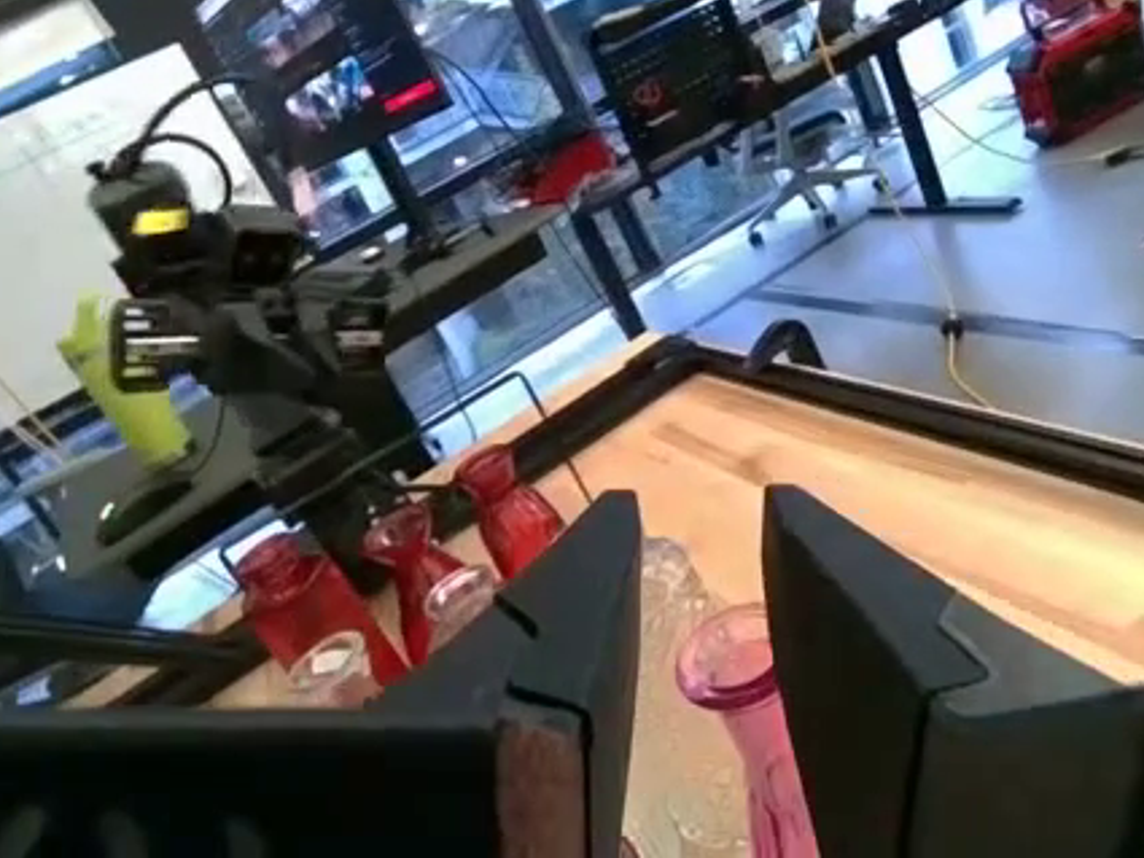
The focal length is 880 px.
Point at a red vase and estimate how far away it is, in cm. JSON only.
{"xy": [305, 603], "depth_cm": 45.8}
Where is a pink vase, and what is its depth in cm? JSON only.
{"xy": [728, 684], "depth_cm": 22.0}
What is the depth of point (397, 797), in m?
0.035
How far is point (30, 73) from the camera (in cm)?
297.4
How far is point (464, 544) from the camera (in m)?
0.763
